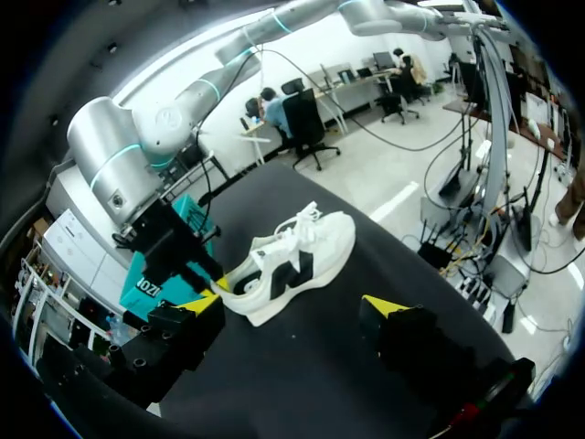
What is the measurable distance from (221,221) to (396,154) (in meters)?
2.009

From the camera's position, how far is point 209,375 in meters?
0.278

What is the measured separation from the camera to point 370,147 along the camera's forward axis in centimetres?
217.8

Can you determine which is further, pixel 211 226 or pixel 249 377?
pixel 211 226

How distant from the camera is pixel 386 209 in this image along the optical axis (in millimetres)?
1400

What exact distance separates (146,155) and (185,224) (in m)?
0.130

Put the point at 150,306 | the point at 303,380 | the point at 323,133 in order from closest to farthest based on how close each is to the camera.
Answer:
1. the point at 303,380
2. the point at 150,306
3. the point at 323,133

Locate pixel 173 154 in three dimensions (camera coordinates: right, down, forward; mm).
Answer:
(-198, -117, 260)

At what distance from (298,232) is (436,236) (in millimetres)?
972

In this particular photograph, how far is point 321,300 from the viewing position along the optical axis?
1.054 ft

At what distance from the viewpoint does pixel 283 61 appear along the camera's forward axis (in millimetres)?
2395

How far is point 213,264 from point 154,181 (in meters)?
0.161

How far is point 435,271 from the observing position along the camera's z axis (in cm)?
25.5

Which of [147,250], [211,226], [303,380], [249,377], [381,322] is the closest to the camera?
[381,322]

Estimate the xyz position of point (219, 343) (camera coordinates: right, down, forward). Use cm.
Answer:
(-15.4, 25.1, 33.1)

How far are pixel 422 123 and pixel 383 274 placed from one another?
9.951 ft

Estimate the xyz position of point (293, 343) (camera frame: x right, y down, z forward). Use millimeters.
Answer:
(2, 200, 281)

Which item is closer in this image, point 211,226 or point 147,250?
point 147,250

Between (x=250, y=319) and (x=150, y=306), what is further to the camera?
(x=150, y=306)

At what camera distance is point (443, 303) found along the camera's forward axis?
21.2 centimetres

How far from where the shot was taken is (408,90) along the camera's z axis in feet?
7.857

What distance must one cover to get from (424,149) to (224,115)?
2.863 meters

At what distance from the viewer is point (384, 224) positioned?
1.308 meters
